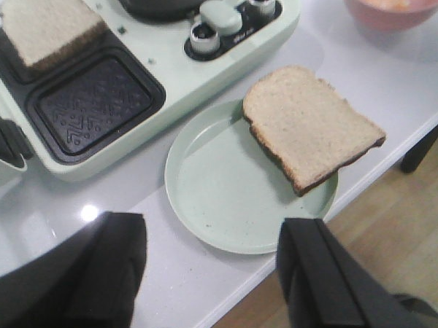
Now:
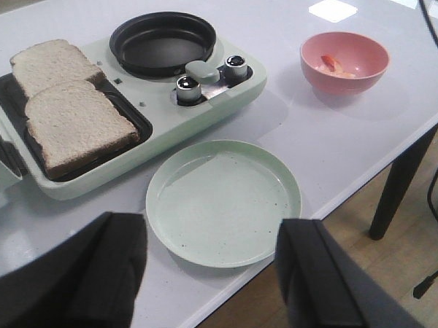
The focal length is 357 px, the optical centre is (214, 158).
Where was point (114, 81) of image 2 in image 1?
[118, 30]
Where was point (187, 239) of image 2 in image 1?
[212, 219]
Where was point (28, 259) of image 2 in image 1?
[47, 243]
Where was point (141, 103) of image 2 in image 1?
[150, 61]
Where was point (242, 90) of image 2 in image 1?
[270, 35]
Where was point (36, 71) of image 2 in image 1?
[29, 24]
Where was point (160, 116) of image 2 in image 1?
[173, 77]
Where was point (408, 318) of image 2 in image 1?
on the gripper
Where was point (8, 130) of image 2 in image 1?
[7, 104]
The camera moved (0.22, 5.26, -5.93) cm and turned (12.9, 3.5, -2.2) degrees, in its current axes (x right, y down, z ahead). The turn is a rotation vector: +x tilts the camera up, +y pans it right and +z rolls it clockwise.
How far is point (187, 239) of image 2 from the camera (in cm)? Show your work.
Match in image 1: (212, 219)
Lens distortion: small
Without the rotation = (212, 219) rotated by (-12.9, -3.5, 2.2) degrees = (185, 306)
Disparity in y = 306 - 239 = 67 px
Pixels from centre = 306 - 158 = 148 px
Depth = (focal length · move down - pixels from centre · move ahead) / disparity = (357 · 5.26 - 148 · (-5.93)) / 67 = (1877.82 - (-877.64)) / 67 = 2755.46 / 67 = 41.1 cm
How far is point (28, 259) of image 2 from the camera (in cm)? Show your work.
Match in image 1: (47, 243)
Lens distortion: small
Without the rotation = (47, 243) rotated by (-12.9, -3.5, 2.2) degrees = (-1, 331)
Disparity in y = 331 - 259 = 72 px
Pixels from centre = 331 - 158 = 173 px
Depth = (focal length · move down - pixels from centre · move ahead) / disparity = (357 · 5.26 - 173 · (-5.93)) / 72 = (1877.82 - (-1025.89)) / 72 = 2903.71 / 72 = 40.3 cm
